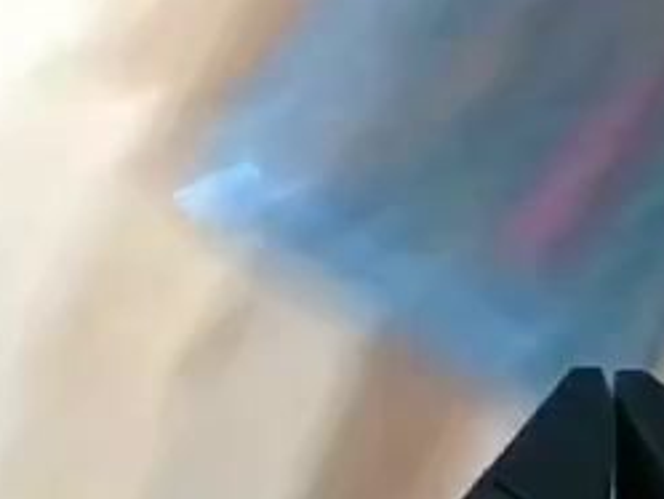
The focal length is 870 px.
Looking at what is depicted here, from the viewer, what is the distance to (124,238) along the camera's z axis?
10.25 inches

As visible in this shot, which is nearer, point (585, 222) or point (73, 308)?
point (585, 222)

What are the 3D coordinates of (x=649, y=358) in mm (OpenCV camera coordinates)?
(91, 32, 237)

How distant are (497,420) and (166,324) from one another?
95 mm

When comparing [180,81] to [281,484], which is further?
[180,81]

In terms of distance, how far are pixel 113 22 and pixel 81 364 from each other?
0.101 m

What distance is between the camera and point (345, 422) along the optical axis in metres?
0.241

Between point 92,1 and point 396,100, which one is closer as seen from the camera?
point 396,100

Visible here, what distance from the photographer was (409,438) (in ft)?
0.788

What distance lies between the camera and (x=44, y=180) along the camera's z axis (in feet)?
0.872

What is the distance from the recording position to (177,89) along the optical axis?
0.889ft

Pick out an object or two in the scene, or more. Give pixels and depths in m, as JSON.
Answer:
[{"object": "lid", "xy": [590, 180], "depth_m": 0.216}]

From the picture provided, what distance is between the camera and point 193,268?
25.7 cm

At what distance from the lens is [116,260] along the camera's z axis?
0.259 metres

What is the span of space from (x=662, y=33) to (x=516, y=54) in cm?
4.1

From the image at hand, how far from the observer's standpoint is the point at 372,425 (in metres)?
0.241

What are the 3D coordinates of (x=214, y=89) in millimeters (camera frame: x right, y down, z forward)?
(-32, -47, 269)
